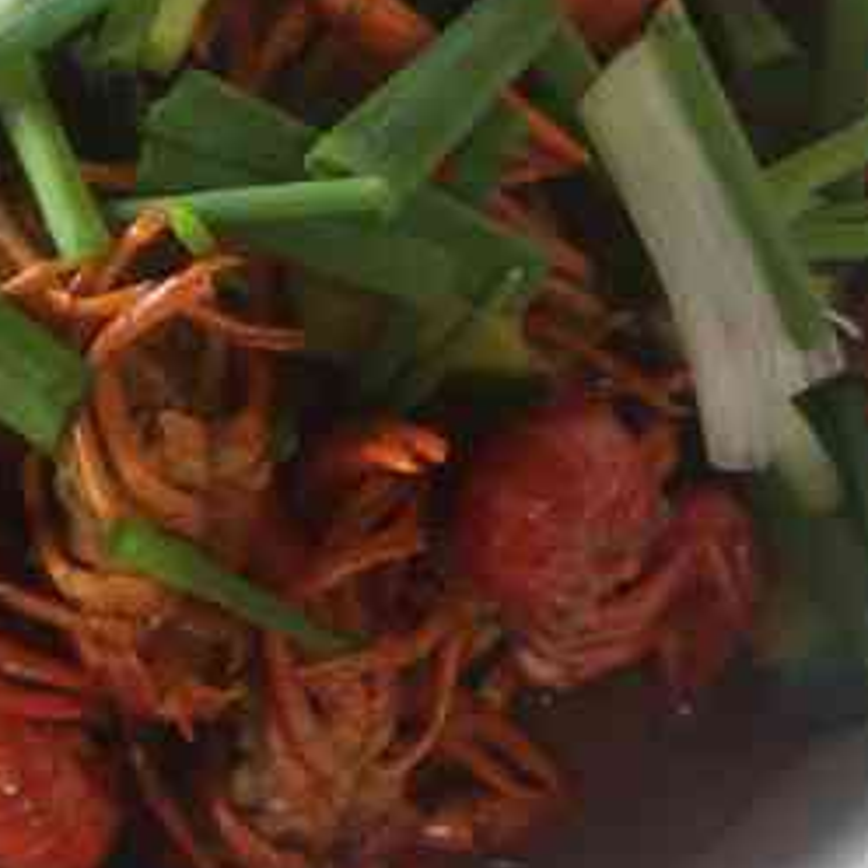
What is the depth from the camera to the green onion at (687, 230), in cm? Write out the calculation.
Edges: (635, 41), (798, 479)
Physical size parallel to the image plane ≈ 6.4 cm
Size in pixels = sqrt((798 - 635)^2 + (479 - 41)^2) = 467 px
Focal length ≈ 2830 px
Distance from the camera = focal length * physical size / size in pixels = 2830 * 6.4 / 467 = 38.8 cm
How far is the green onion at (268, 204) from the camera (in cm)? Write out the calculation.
Edges: (139, 214), (392, 190)
Physical size parallel to the image plane ≈ 3.3 cm
Size in pixels = sqrt((392 - 139)^2 + (214 - 190)^2) = 254 px
Distance from the camera = focal length * physical size / size in pixels = 2830 * 3.3 / 254 = 36.8 cm
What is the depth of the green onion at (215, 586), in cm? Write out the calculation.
Edges: (110, 526), (337, 654)
Physical size parallel to the image plane ≈ 3.3 cm
Size in pixels = sqrt((337 - 110)^2 + (654 - 526)^2) = 261 px
Distance from the camera = focal length * physical size / size in pixels = 2830 * 3.3 / 261 = 35.8 cm
